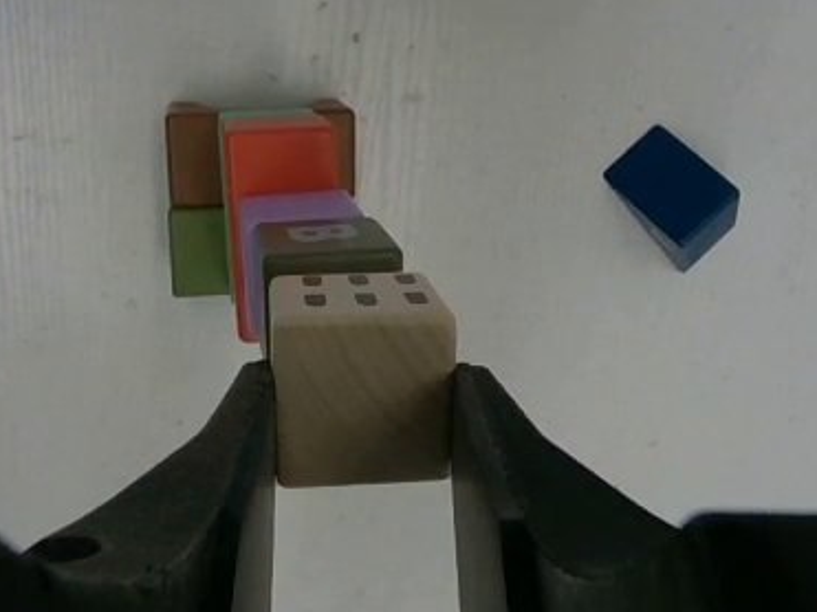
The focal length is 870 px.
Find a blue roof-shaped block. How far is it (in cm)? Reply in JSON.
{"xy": [672, 194], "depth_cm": 31.9}
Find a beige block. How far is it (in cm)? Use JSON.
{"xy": [362, 386], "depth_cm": 14.1}
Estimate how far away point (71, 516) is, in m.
0.327
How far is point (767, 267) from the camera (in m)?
0.359
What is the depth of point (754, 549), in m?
0.035
